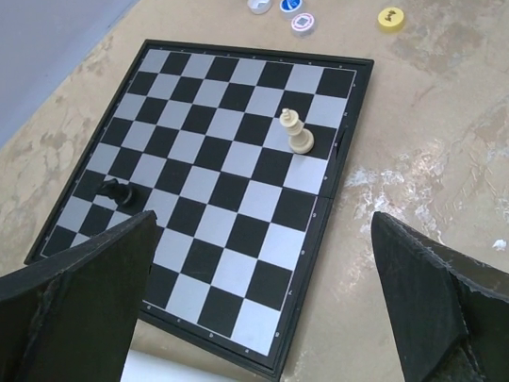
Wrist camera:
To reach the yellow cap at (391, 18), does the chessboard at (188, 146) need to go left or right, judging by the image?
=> right
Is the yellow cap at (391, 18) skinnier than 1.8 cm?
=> nope
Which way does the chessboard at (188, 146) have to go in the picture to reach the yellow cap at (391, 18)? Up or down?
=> up
